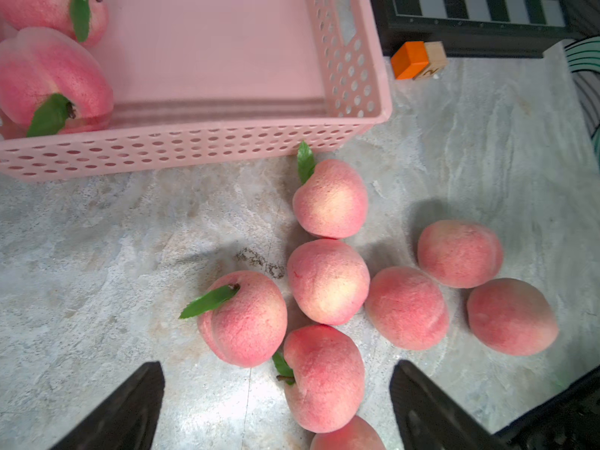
Input: From the middle of the image, which direction, right or left, should a sideways sweep go so that it meets the peach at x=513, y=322 on its way to the border?
Output: right
Input: Which gripper side, left or right, should face the peach for a sideways push, as the camera sees it?
Output: right
